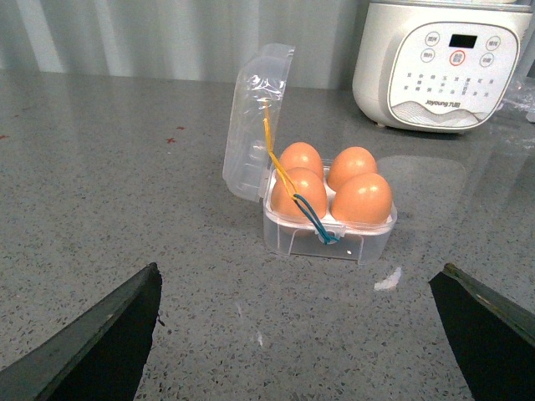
Q1. left or right of the gripper, the box at x=330, y=238?
A1. Right.

Q2. left or right of the gripper, the egg at x=361, y=198?
A2. Right.

Q3. left or right of the gripper, the white blender at x=451, y=63?
A3. Right.

Q4. How much reach is still needed along the approach axis to get level with the box at x=330, y=238, in cm?
A4. 11.1 cm.

